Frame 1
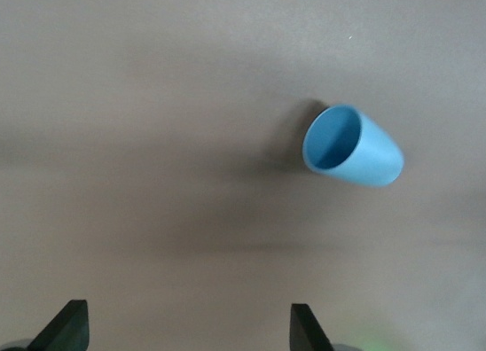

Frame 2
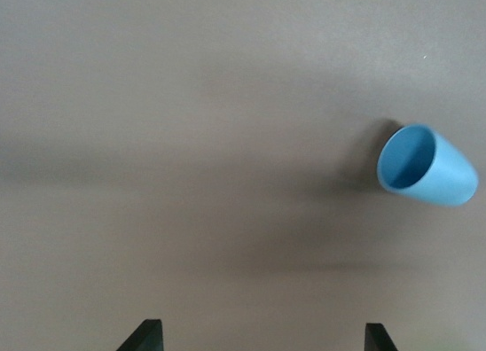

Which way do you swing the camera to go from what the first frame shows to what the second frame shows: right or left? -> left
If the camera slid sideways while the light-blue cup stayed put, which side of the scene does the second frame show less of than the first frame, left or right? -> right
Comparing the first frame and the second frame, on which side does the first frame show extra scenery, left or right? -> right
